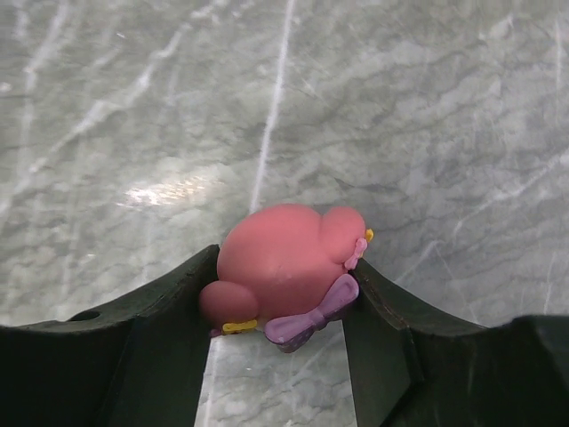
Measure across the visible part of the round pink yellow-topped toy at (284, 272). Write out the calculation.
Physical size ≈ 4.7 cm
Opposite edges: (269, 340), (300, 205)
Size in pixels = √((300 − 269)² + (340 − 205)²) = 139 px
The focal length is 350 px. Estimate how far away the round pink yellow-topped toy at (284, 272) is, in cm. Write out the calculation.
Depth = focal length × physical size / size in pixels = 350 × 4.7 / 139 = 11.8 cm
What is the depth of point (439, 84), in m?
0.15
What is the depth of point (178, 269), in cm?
11.4
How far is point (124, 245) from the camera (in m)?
0.16
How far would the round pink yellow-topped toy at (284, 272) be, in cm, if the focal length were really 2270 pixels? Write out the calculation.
Depth = focal length × physical size / size in pixels = 2270 × 4.7 / 139 = 76.8 cm
